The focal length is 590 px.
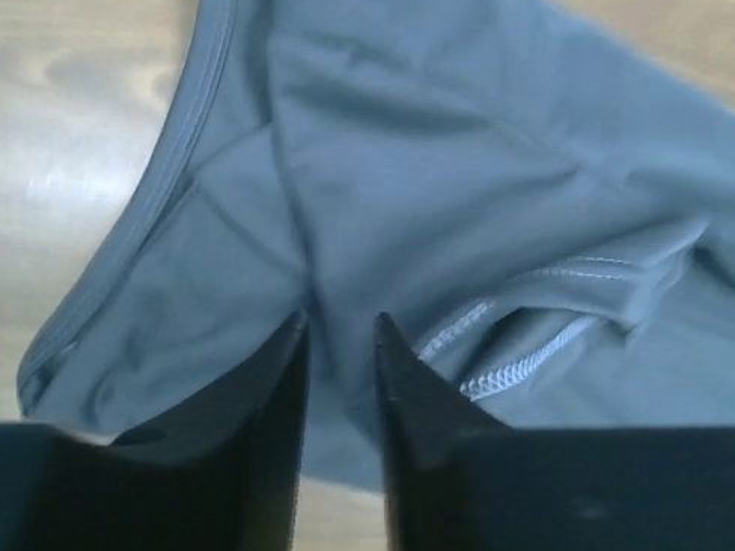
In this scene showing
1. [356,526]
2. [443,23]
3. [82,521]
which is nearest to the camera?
[82,521]

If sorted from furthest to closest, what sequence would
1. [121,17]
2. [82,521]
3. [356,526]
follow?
[356,526], [121,17], [82,521]

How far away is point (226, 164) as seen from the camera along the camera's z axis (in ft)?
0.697

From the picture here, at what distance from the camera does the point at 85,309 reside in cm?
20.5

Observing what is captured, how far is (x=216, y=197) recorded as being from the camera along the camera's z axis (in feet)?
0.691

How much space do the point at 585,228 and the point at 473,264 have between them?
0.054 metres

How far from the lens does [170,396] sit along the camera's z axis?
0.700ft

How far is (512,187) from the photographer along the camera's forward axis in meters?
0.237

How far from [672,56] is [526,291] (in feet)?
0.476

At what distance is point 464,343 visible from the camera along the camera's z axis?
8.91 inches

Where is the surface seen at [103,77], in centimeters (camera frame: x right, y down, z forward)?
(-9.3, -7.0, 20.4)

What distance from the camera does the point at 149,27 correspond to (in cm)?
20.7

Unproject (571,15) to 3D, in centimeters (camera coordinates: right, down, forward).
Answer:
(8.9, -11.3, 25.0)

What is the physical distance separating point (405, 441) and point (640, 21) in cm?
26.4

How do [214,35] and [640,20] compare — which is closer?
[214,35]

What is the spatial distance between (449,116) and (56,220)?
0.148 metres

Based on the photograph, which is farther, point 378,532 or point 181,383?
point 378,532

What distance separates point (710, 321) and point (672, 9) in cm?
15.0

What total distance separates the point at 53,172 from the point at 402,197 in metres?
0.125

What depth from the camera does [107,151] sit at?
0.207 metres

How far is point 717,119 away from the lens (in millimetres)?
276

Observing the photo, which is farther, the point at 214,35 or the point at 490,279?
the point at 490,279

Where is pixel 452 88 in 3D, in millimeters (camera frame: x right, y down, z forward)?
(33, -73, 225)
